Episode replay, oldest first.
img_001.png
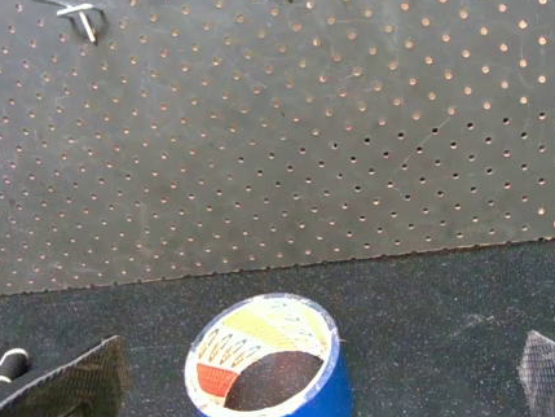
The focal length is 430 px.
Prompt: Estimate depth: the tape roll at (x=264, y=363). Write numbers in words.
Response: Twenty-nine centimetres

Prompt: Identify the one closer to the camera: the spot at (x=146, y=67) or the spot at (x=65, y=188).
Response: The spot at (x=146, y=67)

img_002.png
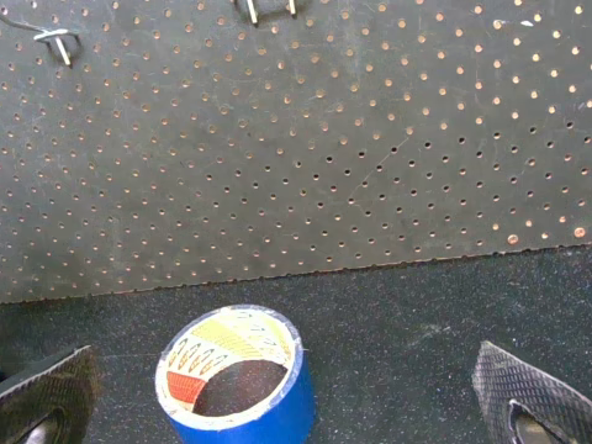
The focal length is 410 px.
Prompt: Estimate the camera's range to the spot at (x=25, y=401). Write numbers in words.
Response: Seven centimetres

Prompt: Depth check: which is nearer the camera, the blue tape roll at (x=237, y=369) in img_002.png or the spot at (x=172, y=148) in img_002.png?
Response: The blue tape roll at (x=237, y=369) in img_002.png

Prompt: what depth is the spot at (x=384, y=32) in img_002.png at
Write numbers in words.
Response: Twenty-nine centimetres

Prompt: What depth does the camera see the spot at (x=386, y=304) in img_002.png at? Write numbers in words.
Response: Thirty-two centimetres

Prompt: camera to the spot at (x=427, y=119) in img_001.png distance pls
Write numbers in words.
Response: Thirty centimetres

